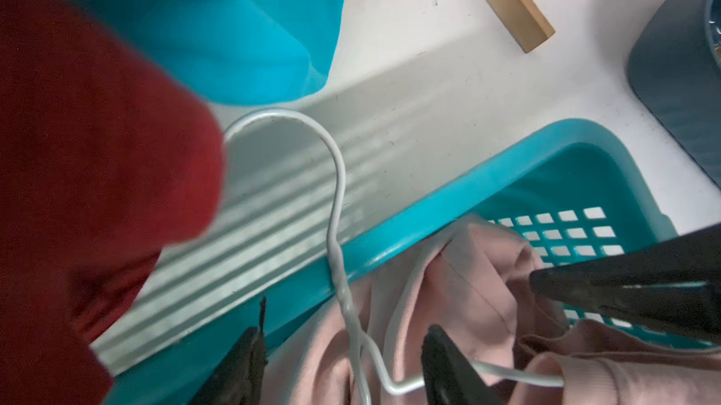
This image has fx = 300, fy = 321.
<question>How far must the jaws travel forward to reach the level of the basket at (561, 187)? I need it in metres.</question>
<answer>approximately 0.083 m</answer>
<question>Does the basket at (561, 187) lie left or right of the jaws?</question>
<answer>right</answer>
